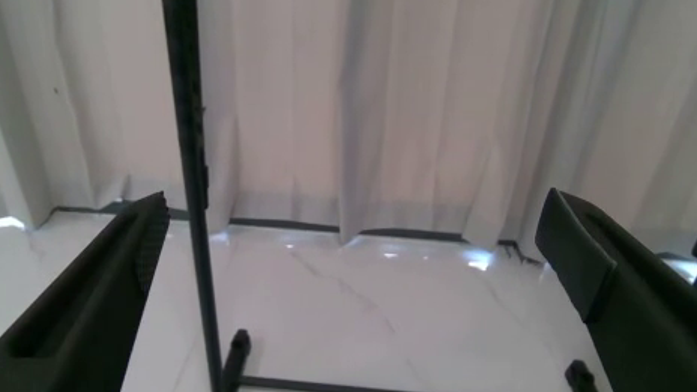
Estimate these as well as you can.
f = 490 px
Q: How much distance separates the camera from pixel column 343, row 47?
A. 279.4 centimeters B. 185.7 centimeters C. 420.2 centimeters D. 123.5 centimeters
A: D
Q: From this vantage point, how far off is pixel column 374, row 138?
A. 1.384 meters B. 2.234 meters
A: A
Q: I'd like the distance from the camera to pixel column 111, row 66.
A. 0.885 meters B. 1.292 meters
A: B
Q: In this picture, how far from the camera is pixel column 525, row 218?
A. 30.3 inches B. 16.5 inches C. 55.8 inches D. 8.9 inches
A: C
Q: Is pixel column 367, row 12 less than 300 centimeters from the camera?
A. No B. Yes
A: B
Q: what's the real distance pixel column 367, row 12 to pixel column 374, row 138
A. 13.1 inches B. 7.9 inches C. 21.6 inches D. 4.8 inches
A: A
